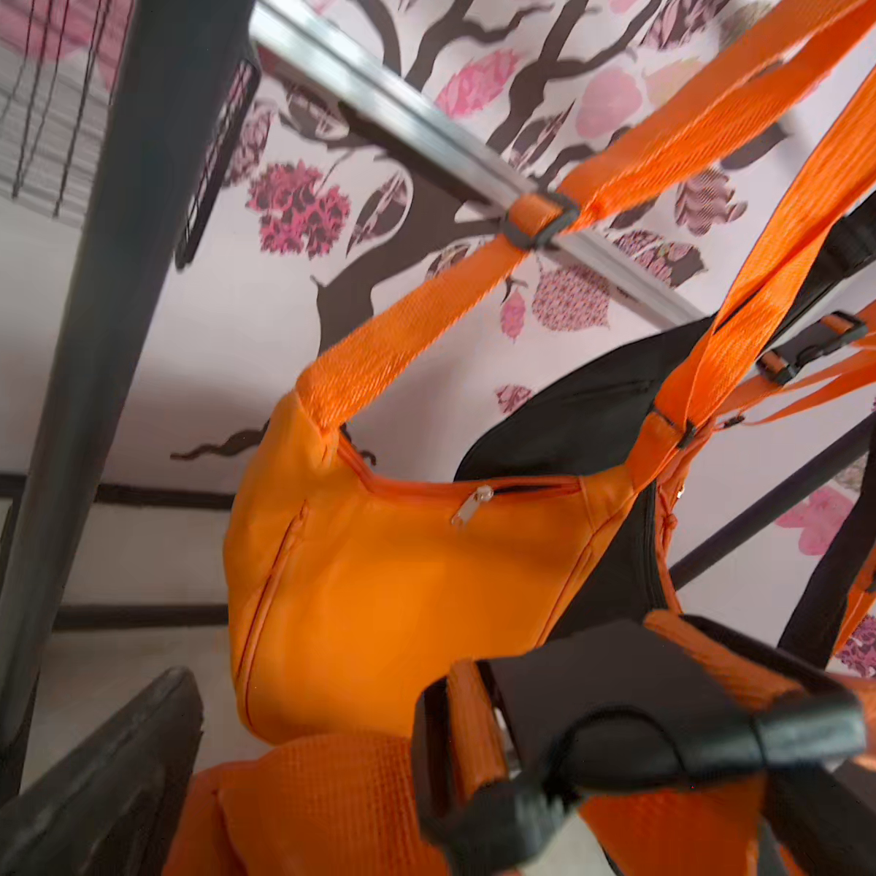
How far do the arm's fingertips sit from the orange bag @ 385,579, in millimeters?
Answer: ~236 mm
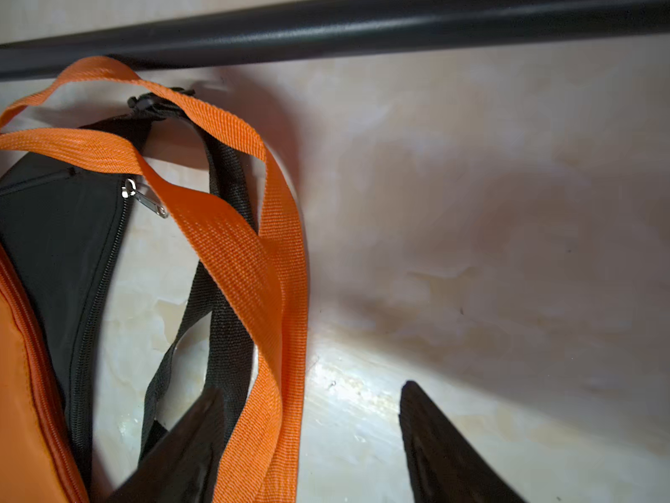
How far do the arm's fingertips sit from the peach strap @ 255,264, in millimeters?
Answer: ~54 mm
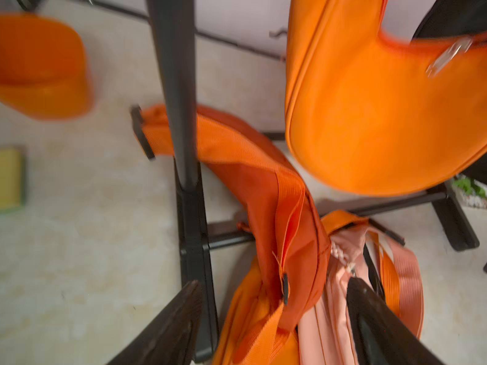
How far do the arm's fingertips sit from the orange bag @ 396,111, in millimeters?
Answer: ~183 mm
